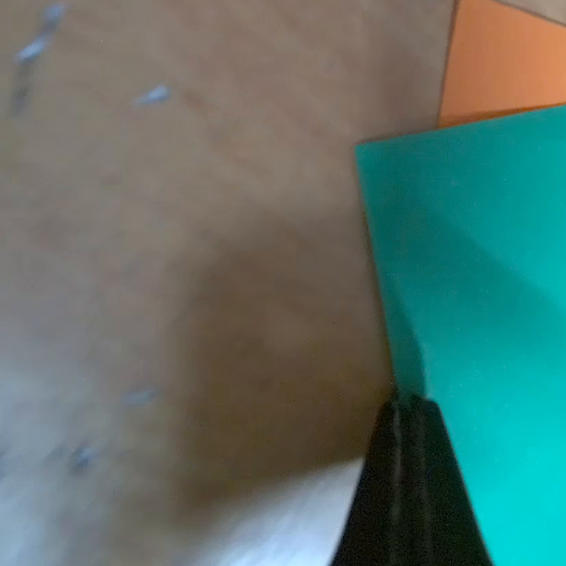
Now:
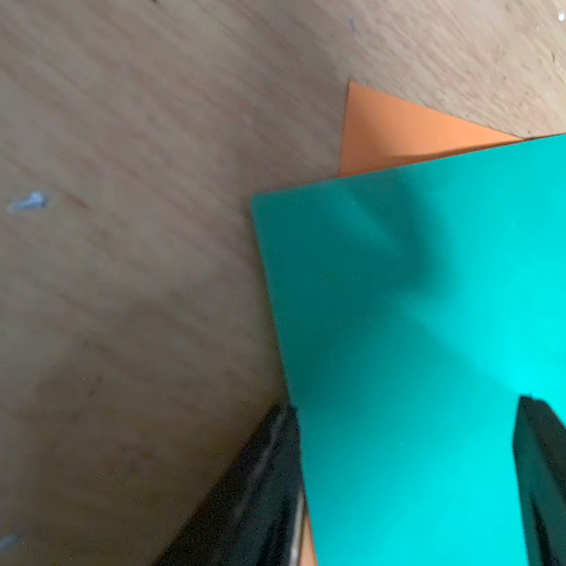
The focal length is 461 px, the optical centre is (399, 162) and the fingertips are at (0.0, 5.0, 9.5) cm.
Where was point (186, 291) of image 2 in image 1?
[293, 195]
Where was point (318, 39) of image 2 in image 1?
out of view
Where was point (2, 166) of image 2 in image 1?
[129, 59]
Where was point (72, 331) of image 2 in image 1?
[192, 221]
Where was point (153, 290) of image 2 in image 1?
[263, 190]
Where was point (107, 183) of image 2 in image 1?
[221, 82]
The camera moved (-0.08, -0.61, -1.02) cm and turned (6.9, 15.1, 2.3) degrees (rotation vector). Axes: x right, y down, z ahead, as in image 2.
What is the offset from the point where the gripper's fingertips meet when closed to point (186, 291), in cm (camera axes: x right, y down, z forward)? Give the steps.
Match in image 1: (293, 195)
Lens distortion: small
With the camera's turn undone = (293, 195) rotated by (-6.9, -15.1, -2.3) degrees = (153, 266)
Parallax in x = 153 - 186 = -33 px
Pixels from centre = 153 - 399 = -246 px
Depth = (focal length × move right - pixels from centre × move ahead) / parallax = (461 × (-0.08) - (-246) × (-1.02)) / (-33) = (-36.88 - 250.92) / (-33) = -287.8 / (-33) = 8.7 cm
Right of the camera ≈ -4.1 cm
Down from the camera ≈ 2.3 cm
Offset = (right, down, depth) - fingertips = (-4.1, 2.3, 8.7) - (0.0, 5.0, 9.5) = (-4.1, -2.7, -0.8) cm
Between the fingers? no
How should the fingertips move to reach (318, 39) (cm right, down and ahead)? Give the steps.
Match in image 1: out of view, so can't triangulate
Estimated depth ≈ 11.4 cm
Right of the camera ≈ -2.0 cm
Down from the camera ≈ -2.8 cm
Offset = (right, down, depth) - fingertips = (-2.0, -2.8, 11.4) - (0.0, 5.0, 9.5) = (-2.0, -7.8, 1.9) cm
Between the fingers? no
